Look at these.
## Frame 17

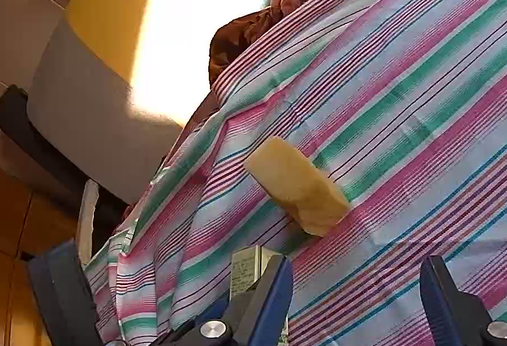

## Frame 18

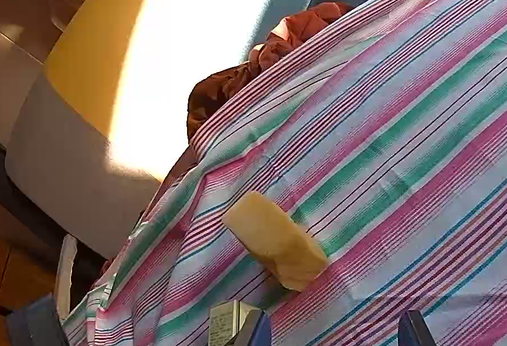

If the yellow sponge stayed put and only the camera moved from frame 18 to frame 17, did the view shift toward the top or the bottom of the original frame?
the bottom
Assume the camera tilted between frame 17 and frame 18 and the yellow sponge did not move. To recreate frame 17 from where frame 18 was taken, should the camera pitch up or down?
down
